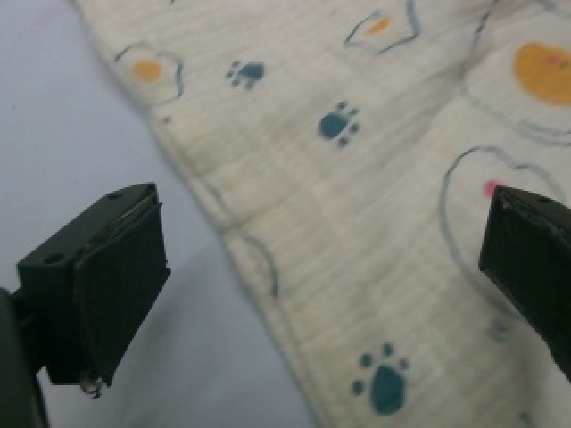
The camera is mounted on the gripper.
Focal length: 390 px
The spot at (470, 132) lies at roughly 5 inches from the camera.
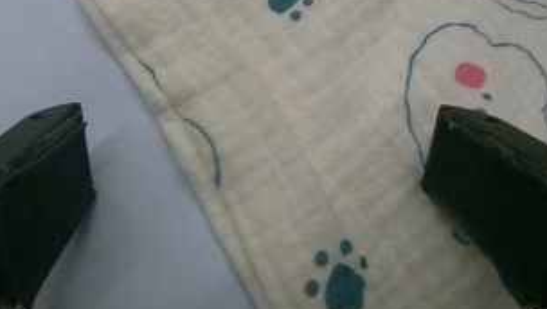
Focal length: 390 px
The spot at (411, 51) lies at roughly 5 inches from the camera.
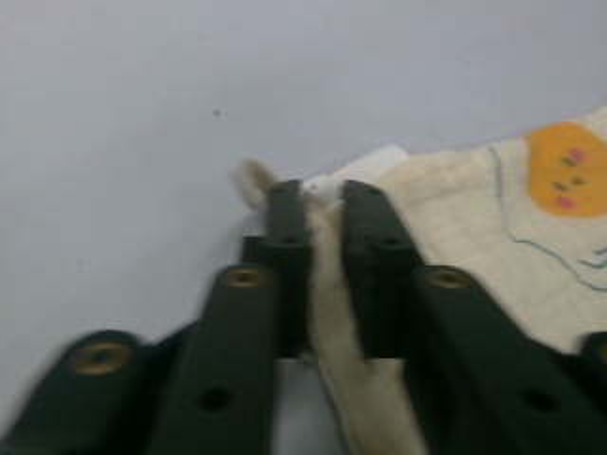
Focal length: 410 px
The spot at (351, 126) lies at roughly 5 inches from the camera.
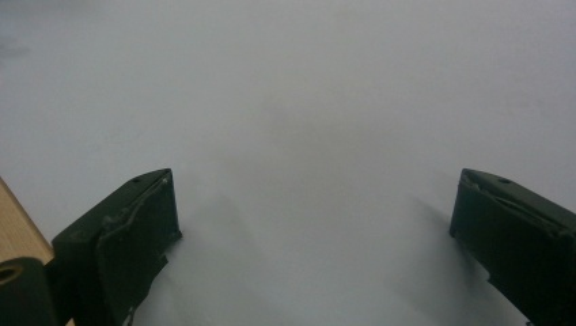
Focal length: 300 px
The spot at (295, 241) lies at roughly 4 inches from the camera.
